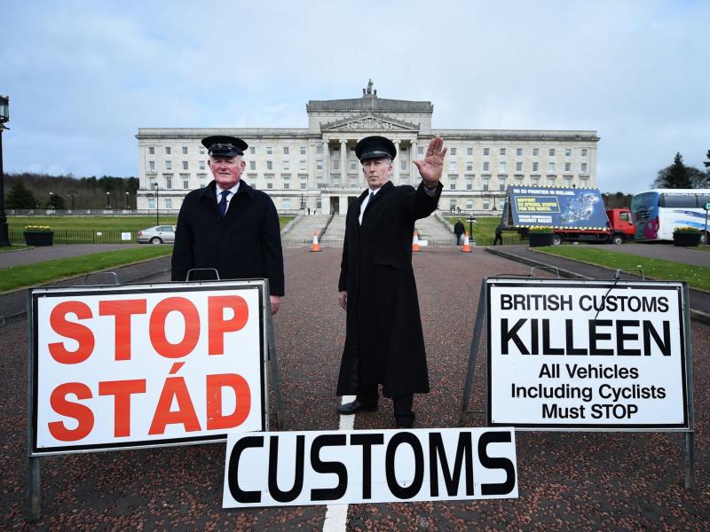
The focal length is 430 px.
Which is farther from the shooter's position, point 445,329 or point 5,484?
point 445,329

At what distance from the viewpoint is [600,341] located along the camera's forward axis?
9.75 feet

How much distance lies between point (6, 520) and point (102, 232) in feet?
134

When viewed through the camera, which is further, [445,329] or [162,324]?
[445,329]

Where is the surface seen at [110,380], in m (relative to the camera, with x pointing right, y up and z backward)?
(-1.57, -0.74, -2.85)

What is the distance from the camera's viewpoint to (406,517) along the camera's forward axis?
7.84 feet

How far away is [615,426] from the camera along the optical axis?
2894 millimetres

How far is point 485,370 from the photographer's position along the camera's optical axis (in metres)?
2.98

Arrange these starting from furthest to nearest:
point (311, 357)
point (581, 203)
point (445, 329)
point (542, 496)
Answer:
point (581, 203) → point (445, 329) → point (311, 357) → point (542, 496)

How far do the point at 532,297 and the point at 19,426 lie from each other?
4177 millimetres

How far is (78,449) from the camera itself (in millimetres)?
2759

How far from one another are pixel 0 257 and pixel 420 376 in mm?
20926

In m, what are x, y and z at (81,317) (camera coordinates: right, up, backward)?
(-1.75, -0.33, -2.85)

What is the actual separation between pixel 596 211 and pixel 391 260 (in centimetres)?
3134

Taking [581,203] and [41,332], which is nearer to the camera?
[41,332]

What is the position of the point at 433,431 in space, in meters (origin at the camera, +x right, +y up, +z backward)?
(0.49, -1.03, -2.66)

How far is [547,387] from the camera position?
2.96 m

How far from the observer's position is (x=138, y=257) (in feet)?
57.6

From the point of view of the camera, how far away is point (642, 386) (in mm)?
2898

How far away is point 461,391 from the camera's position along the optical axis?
4.10 m

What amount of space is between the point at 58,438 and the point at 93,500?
441mm

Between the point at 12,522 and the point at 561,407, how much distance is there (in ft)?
11.1

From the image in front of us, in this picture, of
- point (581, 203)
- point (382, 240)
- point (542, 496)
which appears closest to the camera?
point (542, 496)
